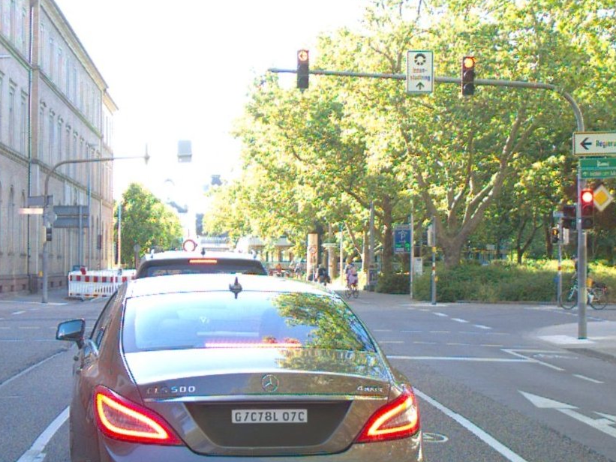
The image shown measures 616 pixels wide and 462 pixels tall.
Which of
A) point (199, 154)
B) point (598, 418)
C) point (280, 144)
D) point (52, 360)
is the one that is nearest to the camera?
point (598, 418)

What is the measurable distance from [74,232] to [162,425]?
6818cm

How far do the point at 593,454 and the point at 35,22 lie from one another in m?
49.7

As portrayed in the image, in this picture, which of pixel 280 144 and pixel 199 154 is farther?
pixel 280 144

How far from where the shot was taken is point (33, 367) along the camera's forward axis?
17936 mm

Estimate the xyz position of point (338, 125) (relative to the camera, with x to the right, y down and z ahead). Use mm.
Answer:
(1697, -5570, 67442)

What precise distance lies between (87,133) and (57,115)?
43.3ft

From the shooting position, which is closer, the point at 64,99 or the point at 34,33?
the point at 34,33

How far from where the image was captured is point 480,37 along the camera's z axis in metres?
45.6

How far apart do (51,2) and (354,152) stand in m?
18.2

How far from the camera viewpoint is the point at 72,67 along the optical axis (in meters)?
69.0

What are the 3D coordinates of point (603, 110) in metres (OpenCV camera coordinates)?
(10.97, -4.27, 45.81)

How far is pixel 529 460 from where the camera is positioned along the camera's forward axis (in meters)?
9.73

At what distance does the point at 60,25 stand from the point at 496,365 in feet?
158

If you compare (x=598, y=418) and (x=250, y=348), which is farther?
(x=598, y=418)

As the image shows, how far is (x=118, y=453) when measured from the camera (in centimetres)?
554

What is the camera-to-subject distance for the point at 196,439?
5594mm

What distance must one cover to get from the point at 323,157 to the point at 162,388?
208 feet

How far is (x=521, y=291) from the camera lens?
4906cm

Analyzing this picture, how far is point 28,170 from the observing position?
55.5 m

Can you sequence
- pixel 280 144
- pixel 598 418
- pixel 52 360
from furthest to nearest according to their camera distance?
1. pixel 280 144
2. pixel 52 360
3. pixel 598 418

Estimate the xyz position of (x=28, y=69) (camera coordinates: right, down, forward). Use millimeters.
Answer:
(-12796, -7055, 54936)

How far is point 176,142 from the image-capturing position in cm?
4765
